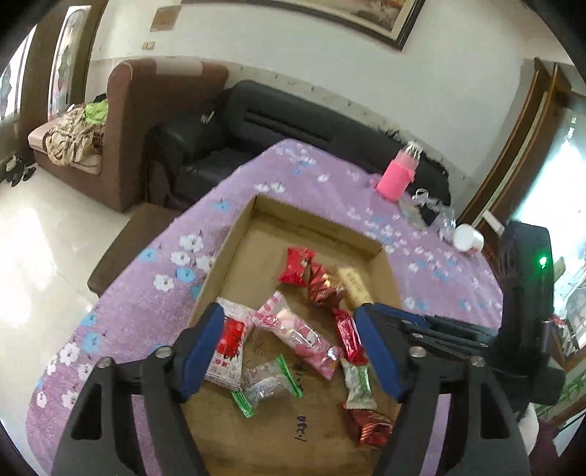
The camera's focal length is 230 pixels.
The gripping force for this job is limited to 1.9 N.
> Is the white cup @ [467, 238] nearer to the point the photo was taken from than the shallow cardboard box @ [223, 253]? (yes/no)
no
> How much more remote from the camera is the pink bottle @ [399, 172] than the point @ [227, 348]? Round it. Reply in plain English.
Approximately 40 cm.
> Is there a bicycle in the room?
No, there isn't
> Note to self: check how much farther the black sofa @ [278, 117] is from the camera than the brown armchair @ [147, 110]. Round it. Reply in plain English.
Around 50 cm, I think.
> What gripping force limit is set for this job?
1.9 N
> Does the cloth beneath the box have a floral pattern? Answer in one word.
Yes
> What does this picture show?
A black gripper reaches over a shallow cardboard box of small wrapped snacks on a purple floral cloth, with a dark sofa and a brown armchair behind.
